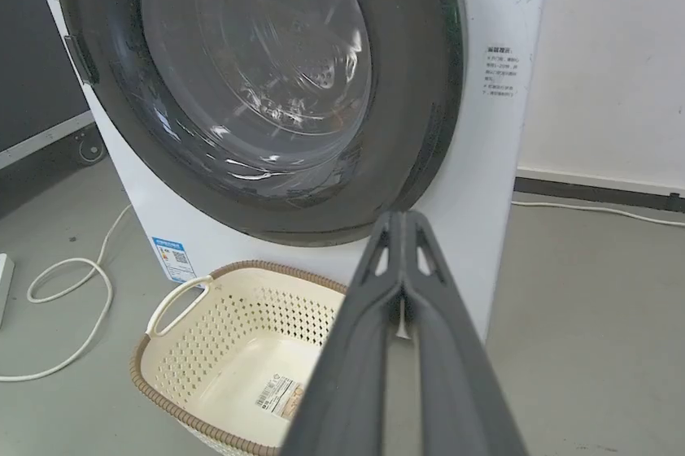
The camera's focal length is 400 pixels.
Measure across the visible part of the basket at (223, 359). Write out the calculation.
Real span ≈ 25.9 cm
Edge pixels: (192, 434), (265, 262)
Span in the image = √((265 - 192)² + (434 - 262)²) = 187 px
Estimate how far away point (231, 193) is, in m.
0.536
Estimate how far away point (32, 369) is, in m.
0.658
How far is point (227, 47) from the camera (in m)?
0.495
